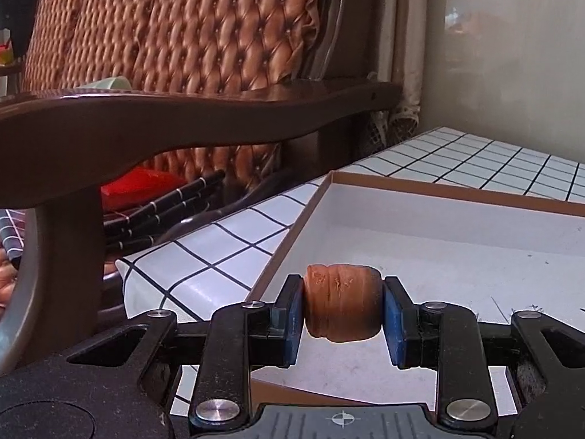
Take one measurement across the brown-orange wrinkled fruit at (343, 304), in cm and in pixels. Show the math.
Actual size ≈ 2.5 cm
Endpoints: (343, 264), (343, 341)
Size in the image = 341 - 264 = 77 px
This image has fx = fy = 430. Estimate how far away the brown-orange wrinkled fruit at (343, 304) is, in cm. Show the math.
Depth = focal length · actual size / size in the image = 430 · 2.5 / 77 = 14.0 cm
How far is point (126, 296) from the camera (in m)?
0.266
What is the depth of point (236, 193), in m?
0.646
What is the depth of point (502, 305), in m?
0.252
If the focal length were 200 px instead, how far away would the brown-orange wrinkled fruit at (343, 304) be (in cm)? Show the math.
Depth = focal length · actual size / size in the image = 200 · 2.5 / 77 = 6.5 cm
